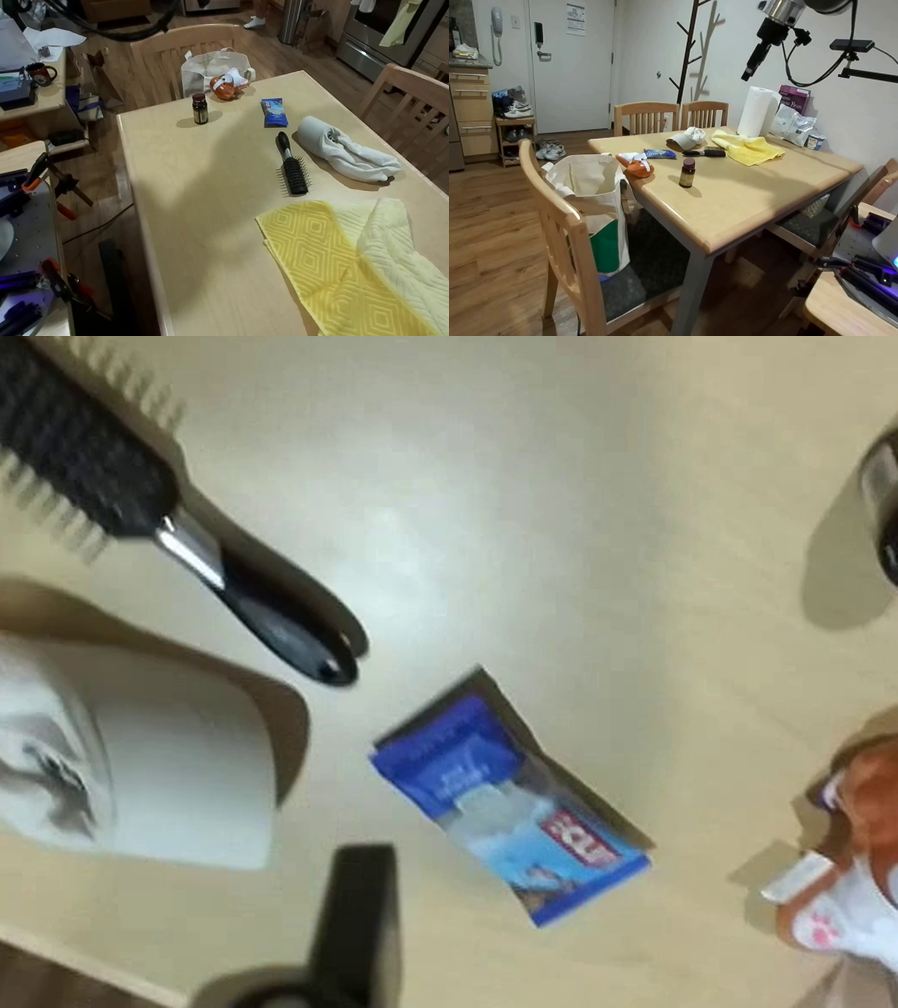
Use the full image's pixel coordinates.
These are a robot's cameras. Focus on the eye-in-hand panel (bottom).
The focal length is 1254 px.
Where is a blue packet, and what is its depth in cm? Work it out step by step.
Pixel: (510, 808)
Edges: (469, 848), (550, 767)
Size in the image = √((550 - 469)² + (848 - 767)²) = 115 px
True size ≈ 6.0 cm
Distance = focal length · true size / size in the image = 1254 · 6.0 / 115 = 65.4 cm
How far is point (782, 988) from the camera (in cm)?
69.5
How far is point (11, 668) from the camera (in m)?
0.562
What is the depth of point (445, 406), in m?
0.516
